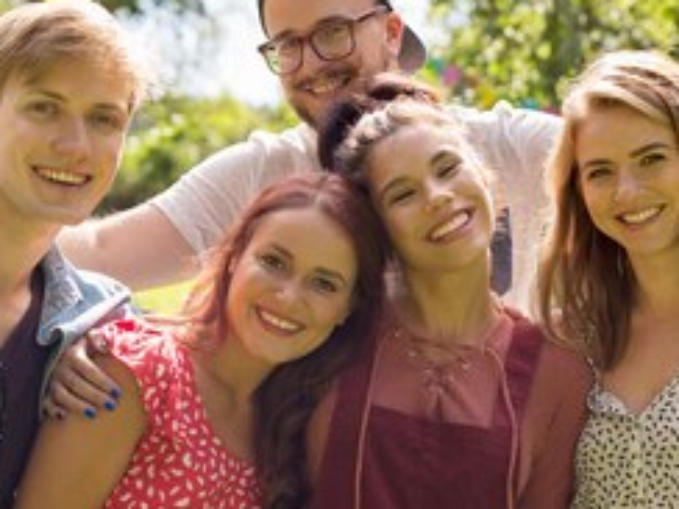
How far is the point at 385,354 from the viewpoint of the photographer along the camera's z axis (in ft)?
10.2

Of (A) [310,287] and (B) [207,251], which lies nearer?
(A) [310,287]

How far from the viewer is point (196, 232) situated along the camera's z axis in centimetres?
382

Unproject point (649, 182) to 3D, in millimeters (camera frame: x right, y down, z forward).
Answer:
(564, -131, 2976)

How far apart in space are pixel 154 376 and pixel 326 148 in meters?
0.64

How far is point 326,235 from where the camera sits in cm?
306

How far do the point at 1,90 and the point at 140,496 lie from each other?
2.49ft

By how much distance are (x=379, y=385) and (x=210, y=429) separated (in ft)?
1.07

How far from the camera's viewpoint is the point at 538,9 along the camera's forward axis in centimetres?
802

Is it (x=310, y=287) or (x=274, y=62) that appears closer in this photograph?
(x=310, y=287)

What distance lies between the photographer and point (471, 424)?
3007 mm

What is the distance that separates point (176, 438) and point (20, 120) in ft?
2.04

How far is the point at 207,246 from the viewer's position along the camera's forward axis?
3.84 m

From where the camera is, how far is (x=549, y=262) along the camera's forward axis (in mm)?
3165

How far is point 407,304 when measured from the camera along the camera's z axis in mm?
3166

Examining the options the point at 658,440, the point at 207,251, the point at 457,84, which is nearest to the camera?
the point at 658,440

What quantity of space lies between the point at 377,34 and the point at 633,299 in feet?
3.01

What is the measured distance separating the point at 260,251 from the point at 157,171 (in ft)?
67.2

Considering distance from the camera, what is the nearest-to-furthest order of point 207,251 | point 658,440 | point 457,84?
1. point 658,440
2. point 207,251
3. point 457,84

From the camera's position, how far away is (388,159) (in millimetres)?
3124

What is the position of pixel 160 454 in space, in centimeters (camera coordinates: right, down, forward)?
(-32, 36, 293)

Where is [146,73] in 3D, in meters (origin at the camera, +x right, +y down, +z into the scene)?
(-0.36, -0.33, 3.07)

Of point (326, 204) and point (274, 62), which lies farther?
point (274, 62)
